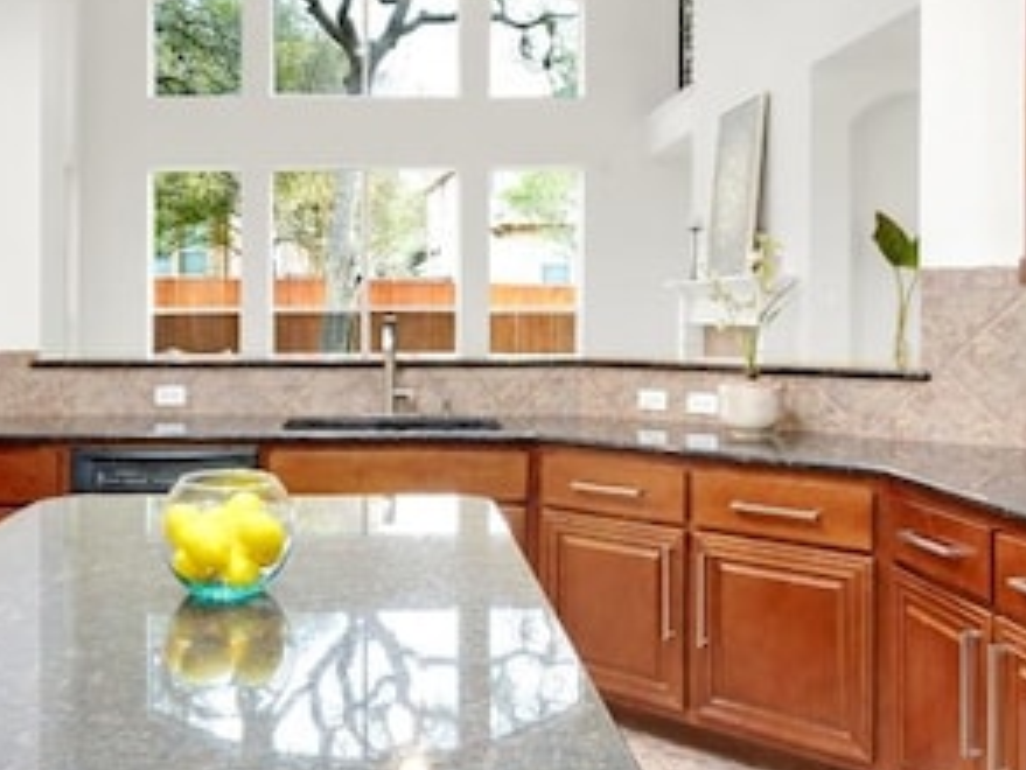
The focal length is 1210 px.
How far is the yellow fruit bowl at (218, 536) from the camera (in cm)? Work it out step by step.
Opposite edges: (226, 468), (226, 603)
Actual span ≈ 17.0 cm
Span in pixels = 603 − 468 = 135 px
Distance from the camera = focal length × actual span ÷ span in pixels = 1210 × 17.0 ÷ 135 = 152.4 cm
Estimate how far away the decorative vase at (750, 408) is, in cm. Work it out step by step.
Opposite edges: (717, 405), (783, 405)
Actual span ≈ 20.4 cm
Span in pixels = 783 − 717 = 66 px
Distance from the camera = focal length × actual span ÷ span in pixels = 1210 × 20.4 ÷ 66 = 374.0 cm
